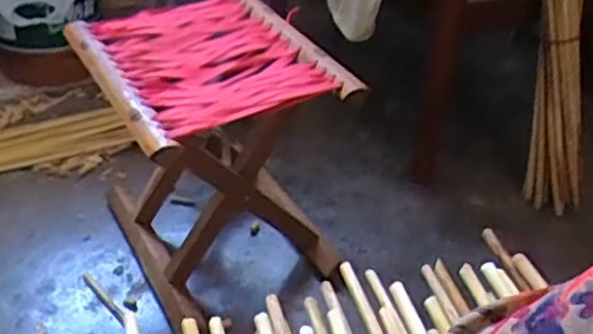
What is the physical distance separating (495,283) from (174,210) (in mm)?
617

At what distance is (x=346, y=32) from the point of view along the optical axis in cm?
101.3

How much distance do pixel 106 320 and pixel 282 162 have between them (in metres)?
0.376

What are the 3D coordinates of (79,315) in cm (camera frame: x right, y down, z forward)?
(-28.1, 19.3, 89.4)

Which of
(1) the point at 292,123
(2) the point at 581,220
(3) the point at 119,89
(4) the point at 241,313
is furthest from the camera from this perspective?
(1) the point at 292,123

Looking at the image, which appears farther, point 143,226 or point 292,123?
point 292,123

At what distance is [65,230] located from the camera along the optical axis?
3.318 feet

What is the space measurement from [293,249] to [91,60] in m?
0.363

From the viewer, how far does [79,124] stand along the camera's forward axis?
113.0 cm

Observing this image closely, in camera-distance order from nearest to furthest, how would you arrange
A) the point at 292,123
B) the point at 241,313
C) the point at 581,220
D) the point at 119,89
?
1. the point at 119,89
2. the point at 241,313
3. the point at 581,220
4. the point at 292,123

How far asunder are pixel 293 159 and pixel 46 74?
0.493m

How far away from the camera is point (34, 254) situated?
3.187ft

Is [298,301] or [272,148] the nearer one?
[298,301]

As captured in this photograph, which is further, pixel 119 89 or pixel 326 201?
pixel 326 201

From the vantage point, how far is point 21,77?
4.082ft

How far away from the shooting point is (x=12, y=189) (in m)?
1.064

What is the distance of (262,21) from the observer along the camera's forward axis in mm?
878

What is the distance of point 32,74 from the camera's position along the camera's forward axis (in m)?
1.246

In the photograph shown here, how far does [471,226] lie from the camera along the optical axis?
3.182ft

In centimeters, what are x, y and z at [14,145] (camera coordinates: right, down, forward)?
(-45.9, -3.5, 111.7)

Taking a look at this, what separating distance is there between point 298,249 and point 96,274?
28.0 centimetres

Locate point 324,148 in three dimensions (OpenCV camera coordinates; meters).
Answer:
(0.044, -0.030, 1.101)
